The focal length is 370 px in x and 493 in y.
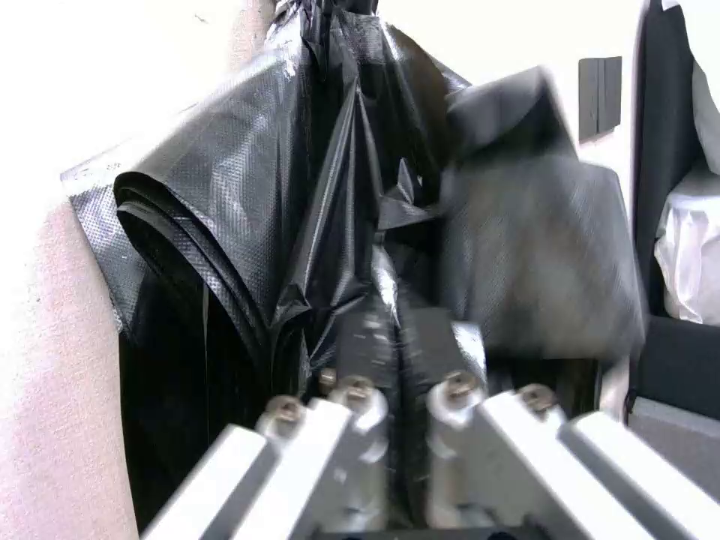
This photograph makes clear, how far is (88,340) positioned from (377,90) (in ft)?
0.54

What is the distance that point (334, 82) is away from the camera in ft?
0.54

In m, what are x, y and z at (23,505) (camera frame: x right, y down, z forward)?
(-0.158, 0.080, 0.170)

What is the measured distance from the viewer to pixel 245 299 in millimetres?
130

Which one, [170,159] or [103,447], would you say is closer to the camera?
[170,159]

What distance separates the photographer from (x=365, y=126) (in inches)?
5.84

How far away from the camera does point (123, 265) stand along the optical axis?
16.4 centimetres

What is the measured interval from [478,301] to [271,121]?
0.325 ft

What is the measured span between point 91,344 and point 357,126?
153mm

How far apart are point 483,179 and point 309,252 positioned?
7.0 centimetres

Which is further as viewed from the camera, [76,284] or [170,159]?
[76,284]

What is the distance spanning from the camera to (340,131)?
0.14 m

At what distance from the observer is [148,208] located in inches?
4.86

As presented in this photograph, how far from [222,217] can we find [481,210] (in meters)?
0.10

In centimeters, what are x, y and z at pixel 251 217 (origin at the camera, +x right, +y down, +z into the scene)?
(-4.0, -1.6, 13.6)

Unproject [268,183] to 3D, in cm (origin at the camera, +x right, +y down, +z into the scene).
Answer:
(-3.6, -2.7, 14.3)

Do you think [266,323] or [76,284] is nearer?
[266,323]

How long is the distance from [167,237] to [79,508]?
0.452 ft

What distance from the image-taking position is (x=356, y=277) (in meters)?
0.14

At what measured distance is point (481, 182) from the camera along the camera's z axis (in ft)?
0.46

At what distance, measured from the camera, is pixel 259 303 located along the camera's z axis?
133mm
